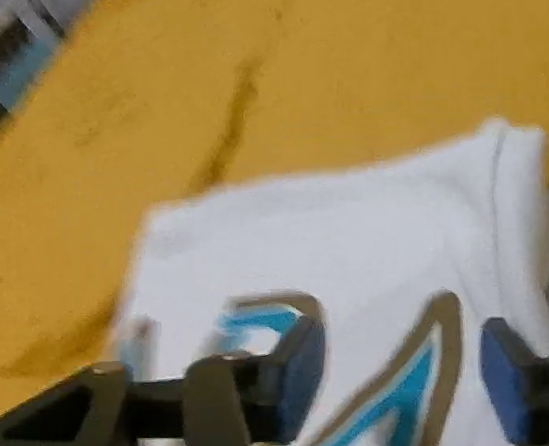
In camera coordinates, the point at (39, 45) has a depth of 200.8 cm.
Measured point to point, the point at (39, 45) and the point at (365, 259) are 211.5 cm apart.
The estimated depth of the point at (365, 259) from the camera is 21.8 cm.
Comparing the point at (191, 290) with the point at (237, 115), the object at greater depth is the point at (237, 115).
The image puts the point at (525, 315) at a depth of 14.5 cm.
